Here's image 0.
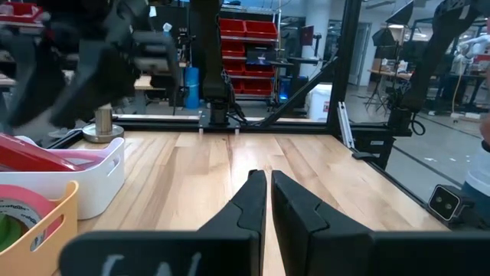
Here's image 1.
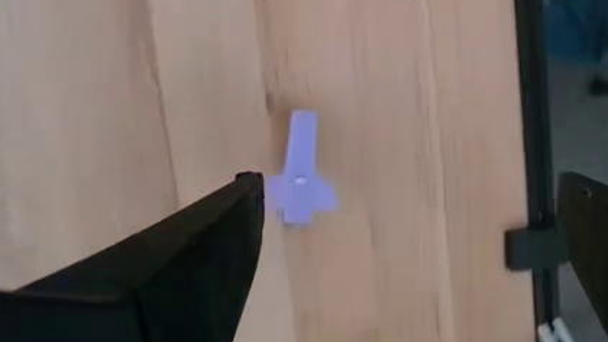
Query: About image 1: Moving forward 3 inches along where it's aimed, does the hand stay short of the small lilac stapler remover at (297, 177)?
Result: yes
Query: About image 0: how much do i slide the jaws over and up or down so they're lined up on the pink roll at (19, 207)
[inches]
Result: left: 10.4 inches, then down: 4.2 inches
